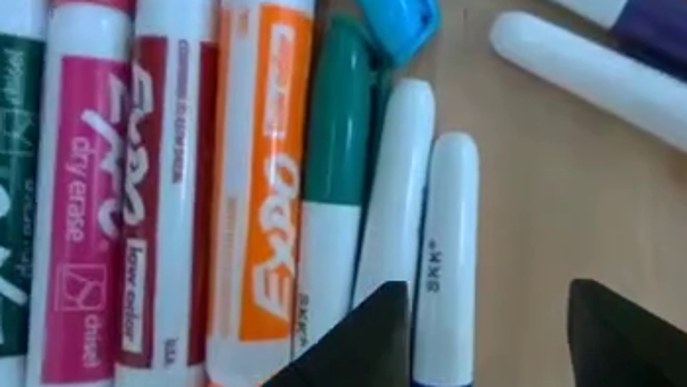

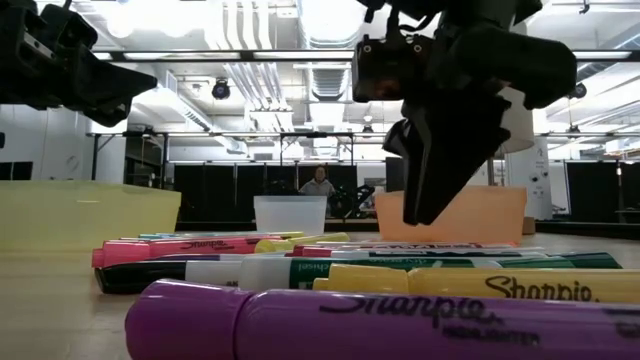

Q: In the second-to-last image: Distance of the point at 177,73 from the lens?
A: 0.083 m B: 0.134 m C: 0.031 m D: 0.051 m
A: B
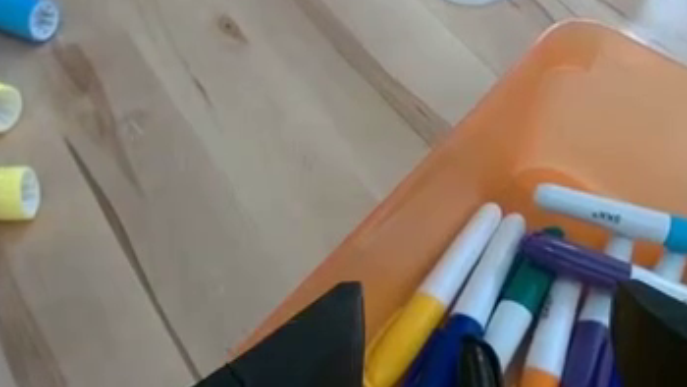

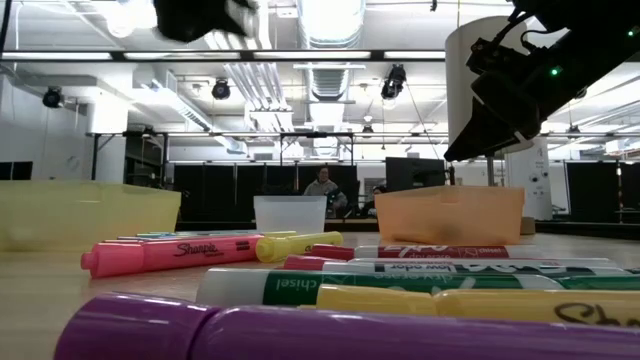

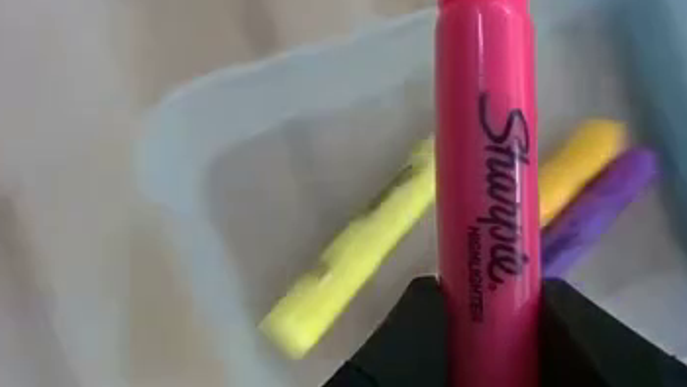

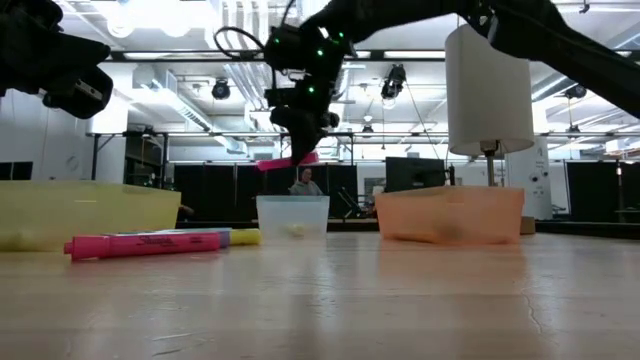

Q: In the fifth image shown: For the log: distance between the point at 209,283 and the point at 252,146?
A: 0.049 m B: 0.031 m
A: A
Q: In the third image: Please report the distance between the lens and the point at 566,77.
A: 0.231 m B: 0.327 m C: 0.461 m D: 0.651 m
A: A
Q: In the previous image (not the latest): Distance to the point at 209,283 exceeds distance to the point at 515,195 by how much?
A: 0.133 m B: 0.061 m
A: A
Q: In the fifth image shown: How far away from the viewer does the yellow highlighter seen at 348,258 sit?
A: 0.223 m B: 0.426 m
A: A
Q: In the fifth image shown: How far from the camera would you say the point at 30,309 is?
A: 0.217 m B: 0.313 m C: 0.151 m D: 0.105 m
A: A
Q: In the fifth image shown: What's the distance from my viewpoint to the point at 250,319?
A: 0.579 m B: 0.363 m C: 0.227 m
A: C
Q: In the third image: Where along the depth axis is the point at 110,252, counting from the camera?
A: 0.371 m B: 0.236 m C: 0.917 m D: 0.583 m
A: B
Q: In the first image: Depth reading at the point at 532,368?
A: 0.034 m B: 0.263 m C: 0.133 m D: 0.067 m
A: C
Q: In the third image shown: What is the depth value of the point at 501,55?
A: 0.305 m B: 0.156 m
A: A
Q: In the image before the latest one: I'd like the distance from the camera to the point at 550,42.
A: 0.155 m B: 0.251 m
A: B
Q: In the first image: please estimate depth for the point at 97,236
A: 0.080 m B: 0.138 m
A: B
